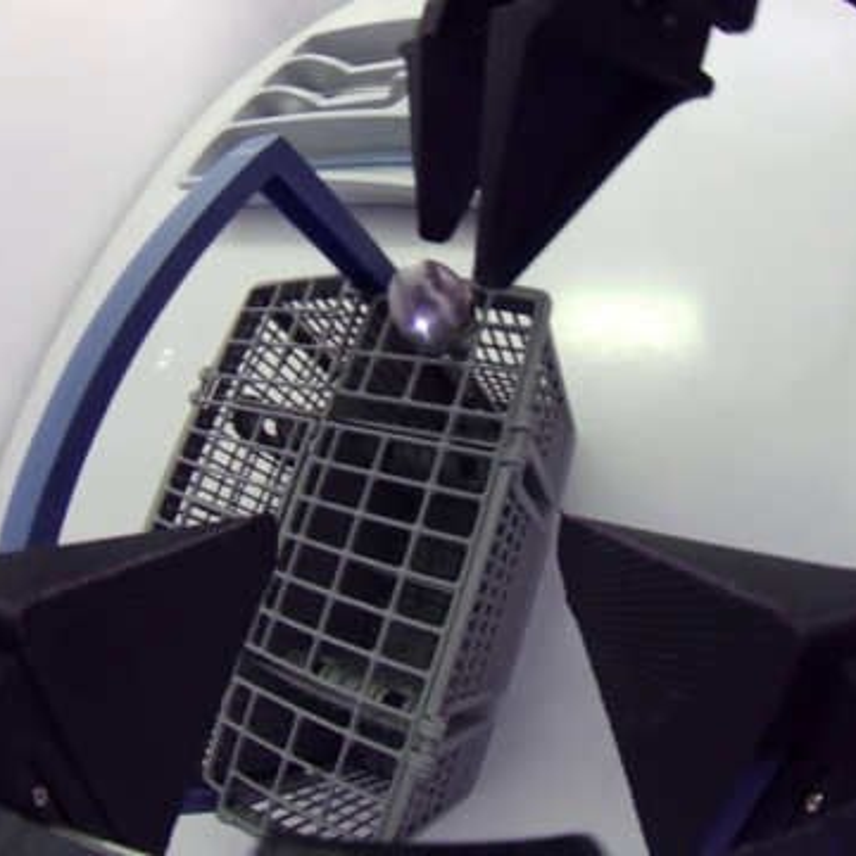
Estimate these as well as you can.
the basket distance from lens:
180 millimeters
gripper opening for the spoon:
30 millimeters
the spoon distance from lens:
184 millimeters
